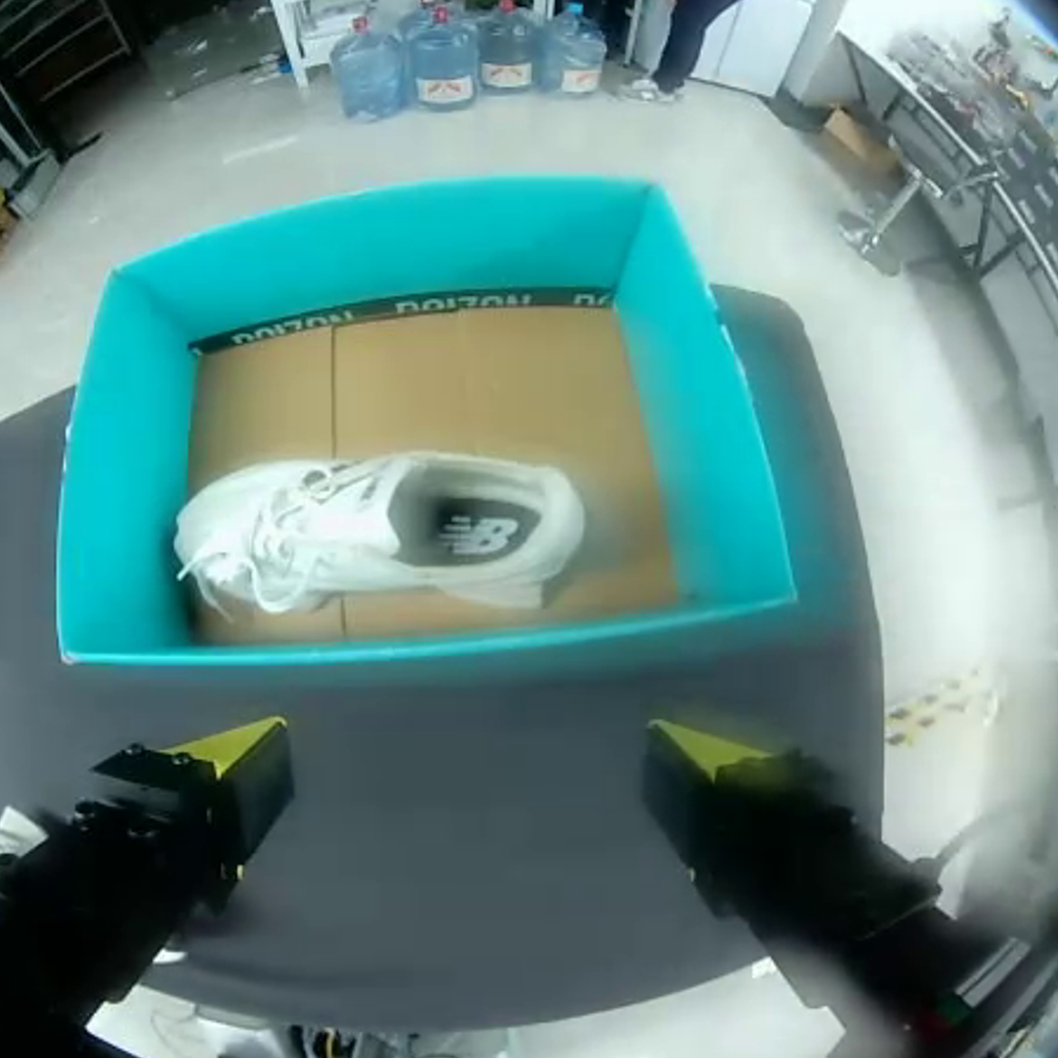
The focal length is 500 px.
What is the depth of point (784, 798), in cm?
5.9
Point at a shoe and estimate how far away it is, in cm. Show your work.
Location: (283, 537)
Endpoints: (378, 460), (381, 589)
Apparent size = sqrt((381 - 378)**2 + (589 - 460)**2) = 129 px
True size ~ 7.1 cm
Depth = focal length * true size / apparent size = 500 * 7.1 / 129 = 27.5 cm
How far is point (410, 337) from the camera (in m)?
0.396
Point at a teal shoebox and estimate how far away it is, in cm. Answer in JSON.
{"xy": [429, 248], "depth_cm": 31.8}
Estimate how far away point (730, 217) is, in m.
0.472
